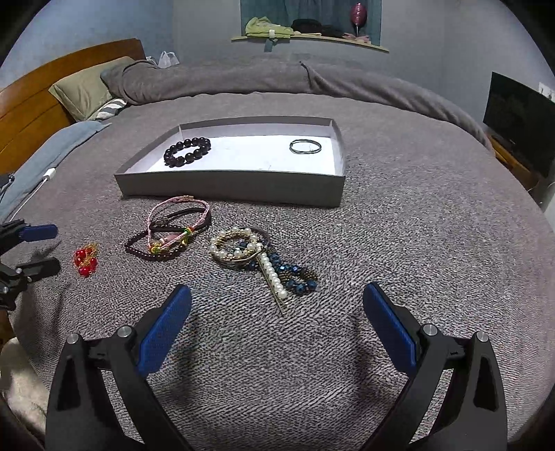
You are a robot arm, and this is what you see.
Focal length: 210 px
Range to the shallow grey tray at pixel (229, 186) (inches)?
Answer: 8.1 inches
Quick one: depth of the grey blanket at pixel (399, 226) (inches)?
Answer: 7.0 inches
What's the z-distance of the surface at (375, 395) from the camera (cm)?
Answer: 9.3 centimetres
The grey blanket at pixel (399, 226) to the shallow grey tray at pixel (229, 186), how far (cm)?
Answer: 17.0 centimetres
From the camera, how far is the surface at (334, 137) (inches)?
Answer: 11.4 inches
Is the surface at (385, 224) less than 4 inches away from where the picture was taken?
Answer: nope
